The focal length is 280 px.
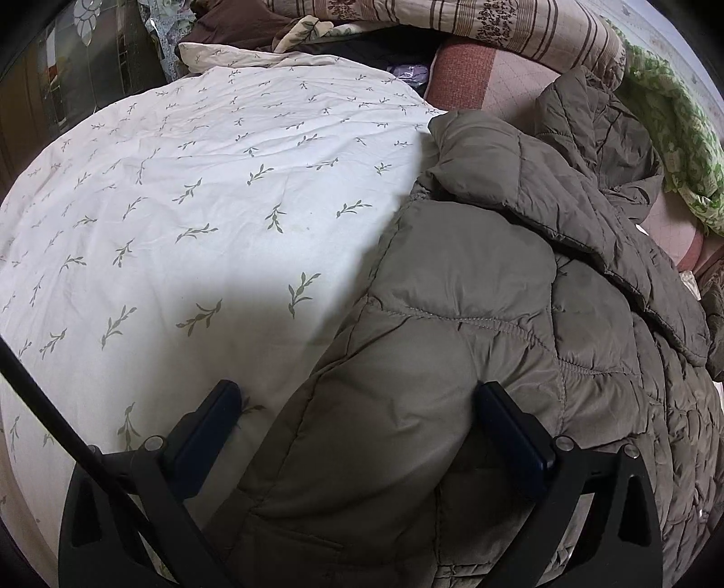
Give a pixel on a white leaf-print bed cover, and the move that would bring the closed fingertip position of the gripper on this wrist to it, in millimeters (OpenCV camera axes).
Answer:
[190,203], offset (-120, -105, 29)

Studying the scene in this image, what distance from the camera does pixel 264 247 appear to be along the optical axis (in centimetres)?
14.9

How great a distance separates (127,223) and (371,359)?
0.196m

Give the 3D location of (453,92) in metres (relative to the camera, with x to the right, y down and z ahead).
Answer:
(0.164, -0.375, 0.370)

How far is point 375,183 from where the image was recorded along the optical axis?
0.659 feet

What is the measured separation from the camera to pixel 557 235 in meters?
0.132

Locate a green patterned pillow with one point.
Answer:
(674, 113)

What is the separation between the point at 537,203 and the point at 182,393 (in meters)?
0.214

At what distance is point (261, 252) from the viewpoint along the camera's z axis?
0.482 feet

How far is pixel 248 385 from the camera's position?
10.8 cm

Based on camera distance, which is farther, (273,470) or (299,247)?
(299,247)

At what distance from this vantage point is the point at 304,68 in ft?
1.167

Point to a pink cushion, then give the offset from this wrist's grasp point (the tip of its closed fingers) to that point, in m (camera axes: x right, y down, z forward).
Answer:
[479,77], offset (0.205, -0.428, 0.200)

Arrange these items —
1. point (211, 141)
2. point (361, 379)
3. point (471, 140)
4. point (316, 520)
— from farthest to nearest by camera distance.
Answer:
point (211, 141) > point (471, 140) > point (361, 379) > point (316, 520)

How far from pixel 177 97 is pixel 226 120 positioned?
20.1 centimetres

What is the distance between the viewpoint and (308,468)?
0.071 meters

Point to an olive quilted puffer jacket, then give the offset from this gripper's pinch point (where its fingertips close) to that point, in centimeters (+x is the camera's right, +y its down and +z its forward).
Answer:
(521, 290), offset (7.8, -4.1, -1.1)

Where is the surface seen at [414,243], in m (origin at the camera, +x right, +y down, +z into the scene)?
(0.023, -0.026, 0.120)

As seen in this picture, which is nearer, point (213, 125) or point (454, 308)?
point (454, 308)

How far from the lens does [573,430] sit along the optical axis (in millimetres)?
83

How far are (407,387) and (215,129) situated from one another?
31.8 centimetres
